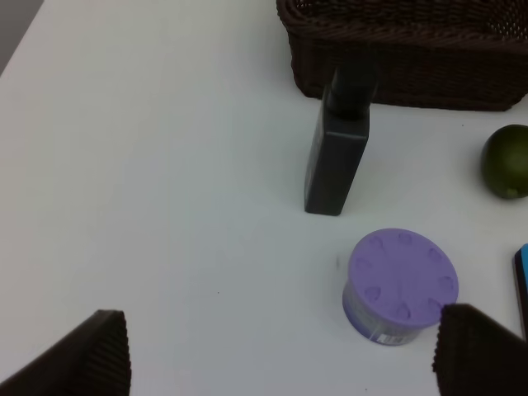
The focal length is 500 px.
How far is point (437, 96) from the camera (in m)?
0.512
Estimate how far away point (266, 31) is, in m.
0.599
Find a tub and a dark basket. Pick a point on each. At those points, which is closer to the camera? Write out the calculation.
Tub: at (403, 284), depth ≈ 34.7 cm
Dark basket: at (396, 75), depth ≈ 48.4 cm
Compare the depths: 34.7 < 48.4
Closer: tub
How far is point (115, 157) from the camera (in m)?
0.463
